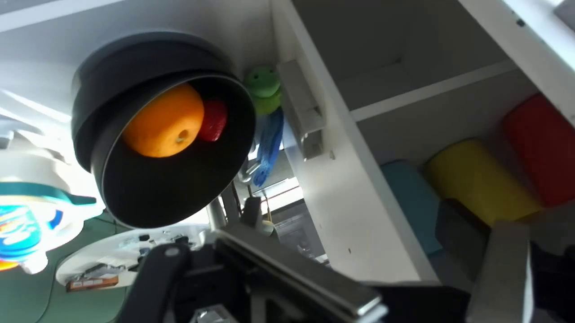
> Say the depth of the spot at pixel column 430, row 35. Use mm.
about 415mm
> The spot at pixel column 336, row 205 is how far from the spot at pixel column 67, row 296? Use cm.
about 231.9cm
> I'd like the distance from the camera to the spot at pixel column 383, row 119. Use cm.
about 22.1cm
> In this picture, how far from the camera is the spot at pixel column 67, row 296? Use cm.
about 198.9cm
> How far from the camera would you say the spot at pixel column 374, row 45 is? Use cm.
about 44.9cm
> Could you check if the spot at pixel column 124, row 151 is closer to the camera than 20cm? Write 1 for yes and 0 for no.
0
